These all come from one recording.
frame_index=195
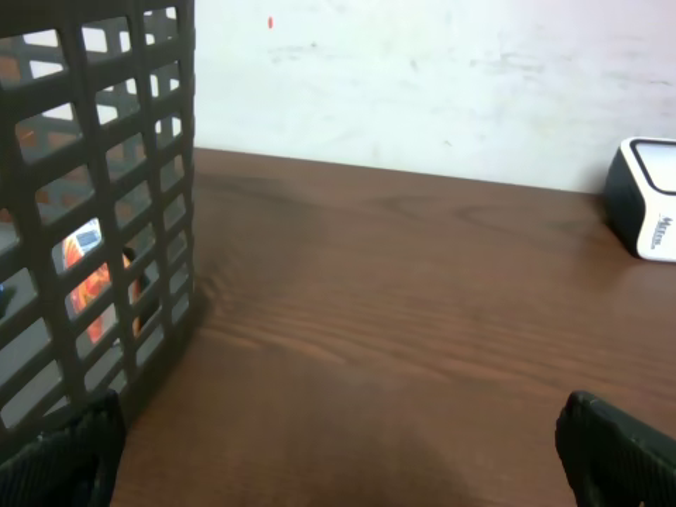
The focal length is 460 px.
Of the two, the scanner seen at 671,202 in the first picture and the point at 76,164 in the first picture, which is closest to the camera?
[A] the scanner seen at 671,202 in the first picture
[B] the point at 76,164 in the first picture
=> B
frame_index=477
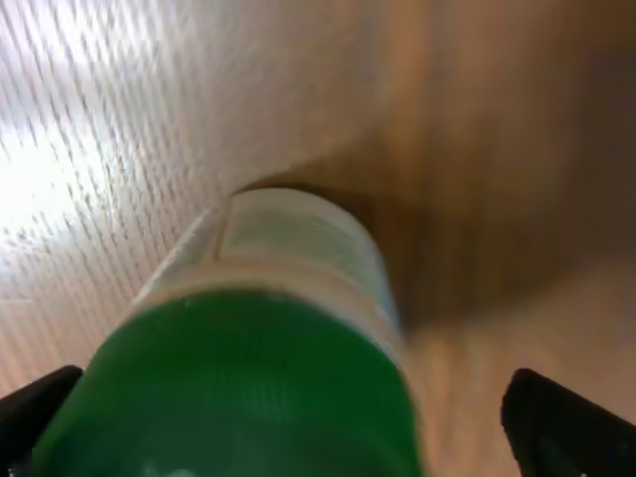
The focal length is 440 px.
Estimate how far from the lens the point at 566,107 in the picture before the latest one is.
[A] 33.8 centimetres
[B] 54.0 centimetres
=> B
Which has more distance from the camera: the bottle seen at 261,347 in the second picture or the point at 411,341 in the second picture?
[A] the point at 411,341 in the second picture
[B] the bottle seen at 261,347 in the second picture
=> A
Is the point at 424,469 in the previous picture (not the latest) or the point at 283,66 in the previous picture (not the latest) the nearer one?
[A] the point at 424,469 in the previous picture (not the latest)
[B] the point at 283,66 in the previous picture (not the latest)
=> A
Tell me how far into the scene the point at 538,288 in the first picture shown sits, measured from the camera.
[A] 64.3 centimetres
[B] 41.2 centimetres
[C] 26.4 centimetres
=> B
